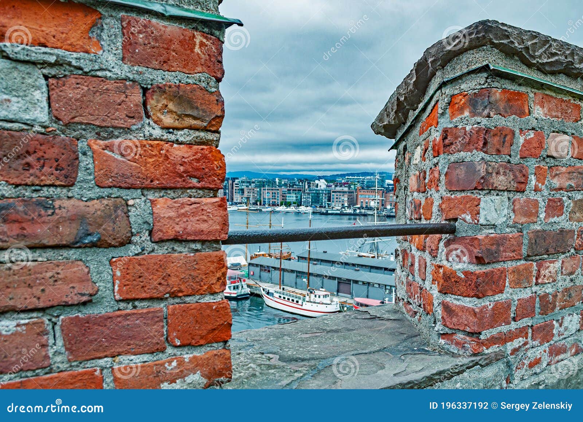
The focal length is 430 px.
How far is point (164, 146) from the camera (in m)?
0.93
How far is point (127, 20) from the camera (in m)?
0.92
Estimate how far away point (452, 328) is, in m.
1.12
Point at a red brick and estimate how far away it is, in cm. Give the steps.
Location: (156, 165)
Endpoints: (93, 160), (225, 170)
Size in the image = sqrt((225 - 93)^2 + (170 - 160)^2) = 132 px
True size: about 28.8 cm
Depth = focal length * true size / size in the image = 430 * 28.8 / 132 = 93.8 cm
